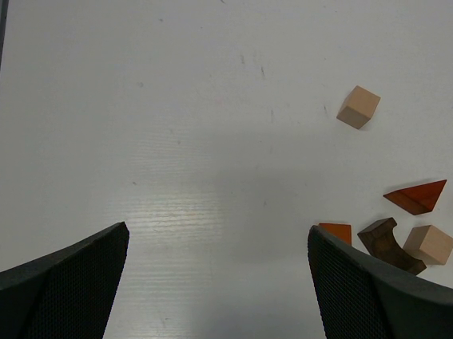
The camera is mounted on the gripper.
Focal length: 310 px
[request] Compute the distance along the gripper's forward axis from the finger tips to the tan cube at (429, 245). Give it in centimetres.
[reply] about 7.9 centimetres
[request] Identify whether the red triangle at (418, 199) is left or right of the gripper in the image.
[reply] right
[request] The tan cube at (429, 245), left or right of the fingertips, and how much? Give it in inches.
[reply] right 8.2 inches
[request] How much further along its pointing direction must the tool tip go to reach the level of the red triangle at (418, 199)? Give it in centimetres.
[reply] about 12.0 centimetres
